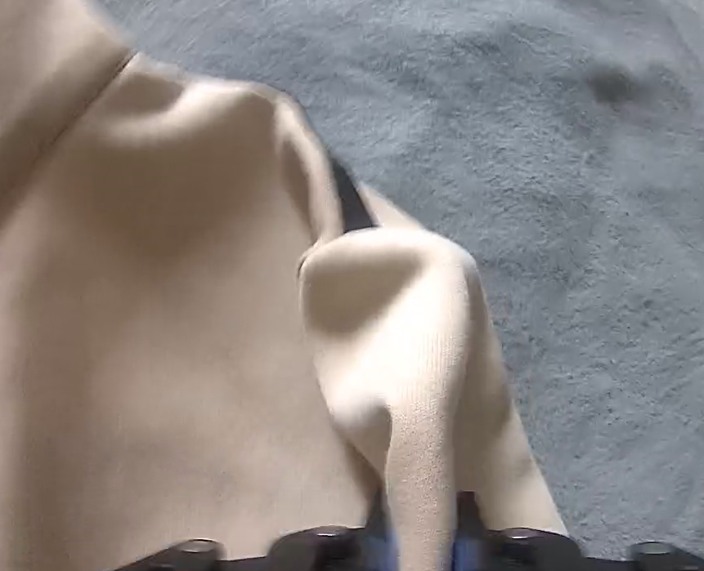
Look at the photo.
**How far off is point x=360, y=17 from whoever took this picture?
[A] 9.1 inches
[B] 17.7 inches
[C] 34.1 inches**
A

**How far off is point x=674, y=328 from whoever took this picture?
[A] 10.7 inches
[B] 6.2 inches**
A

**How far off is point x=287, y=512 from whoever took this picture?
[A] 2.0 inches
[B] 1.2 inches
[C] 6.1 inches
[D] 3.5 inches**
C

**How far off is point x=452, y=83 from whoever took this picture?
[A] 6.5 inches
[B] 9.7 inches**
B

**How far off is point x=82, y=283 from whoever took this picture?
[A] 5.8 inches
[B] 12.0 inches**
A

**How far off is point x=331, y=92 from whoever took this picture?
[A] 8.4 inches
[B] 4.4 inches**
A

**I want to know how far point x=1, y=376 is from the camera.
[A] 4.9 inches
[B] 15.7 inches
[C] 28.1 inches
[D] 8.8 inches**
A

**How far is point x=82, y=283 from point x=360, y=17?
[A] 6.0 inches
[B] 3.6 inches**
A

